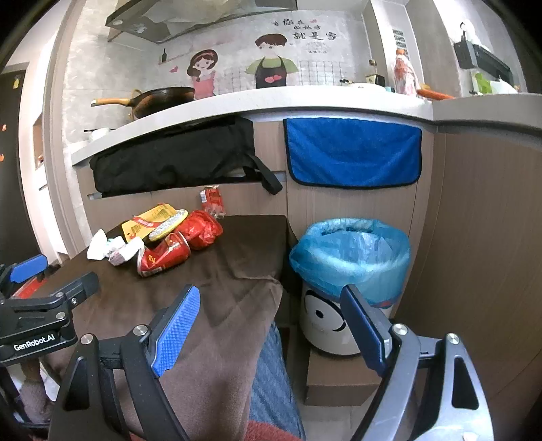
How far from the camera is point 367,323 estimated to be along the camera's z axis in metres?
0.076

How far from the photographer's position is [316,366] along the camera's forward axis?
413 millimetres

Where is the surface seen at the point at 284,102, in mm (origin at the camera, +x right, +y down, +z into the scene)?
(35, -291, 415)

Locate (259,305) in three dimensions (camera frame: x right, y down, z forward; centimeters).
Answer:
(-1.4, 10.1, 26.8)

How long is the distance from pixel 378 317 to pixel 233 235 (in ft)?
1.343

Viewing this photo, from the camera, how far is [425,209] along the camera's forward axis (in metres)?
0.473

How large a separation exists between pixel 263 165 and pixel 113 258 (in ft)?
1.302

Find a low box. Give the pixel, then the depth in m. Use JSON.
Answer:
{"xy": [342, 377], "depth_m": 0.373}

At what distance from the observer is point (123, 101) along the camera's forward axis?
58.2cm

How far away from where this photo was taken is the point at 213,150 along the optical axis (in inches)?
19.88

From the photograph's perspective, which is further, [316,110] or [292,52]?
[292,52]

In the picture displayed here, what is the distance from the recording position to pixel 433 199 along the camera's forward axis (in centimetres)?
43.4

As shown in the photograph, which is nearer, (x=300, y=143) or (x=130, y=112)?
(x=300, y=143)

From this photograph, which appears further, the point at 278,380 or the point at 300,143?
the point at 300,143

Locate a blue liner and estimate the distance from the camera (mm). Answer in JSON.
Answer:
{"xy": [351, 254], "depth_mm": 334}

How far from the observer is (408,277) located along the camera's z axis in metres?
0.569

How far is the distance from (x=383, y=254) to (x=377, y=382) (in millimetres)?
311

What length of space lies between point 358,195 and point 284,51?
0.885 meters

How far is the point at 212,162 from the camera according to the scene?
51.8cm
